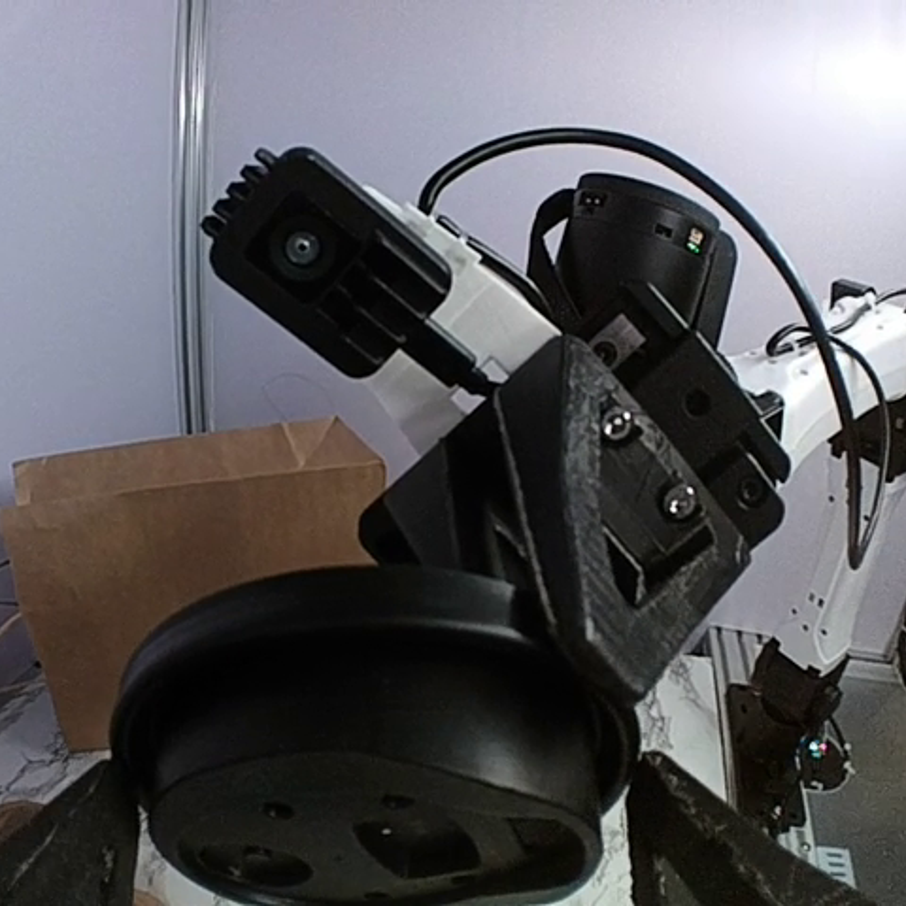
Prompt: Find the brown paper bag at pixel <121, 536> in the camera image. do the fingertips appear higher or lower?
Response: Lower.

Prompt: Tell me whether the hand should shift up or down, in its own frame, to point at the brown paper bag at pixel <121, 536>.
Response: Down.

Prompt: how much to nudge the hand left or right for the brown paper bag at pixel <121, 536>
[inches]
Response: Left 7.6 inches.

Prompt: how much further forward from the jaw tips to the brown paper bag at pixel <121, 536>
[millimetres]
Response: 330 millimetres.

